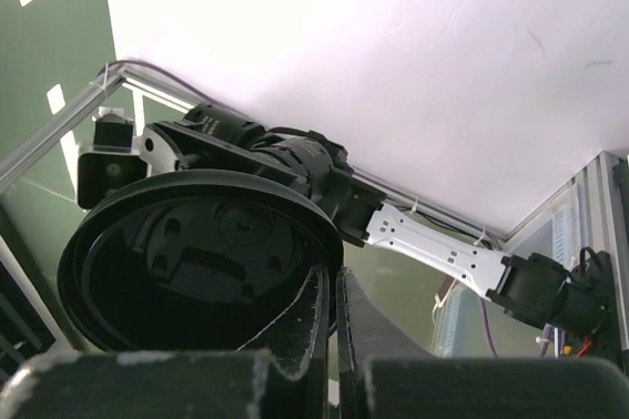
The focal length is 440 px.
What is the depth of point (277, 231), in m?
0.149
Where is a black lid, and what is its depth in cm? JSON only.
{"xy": [189, 259], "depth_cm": 14.9}
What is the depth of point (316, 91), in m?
0.819
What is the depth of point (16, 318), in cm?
321.1
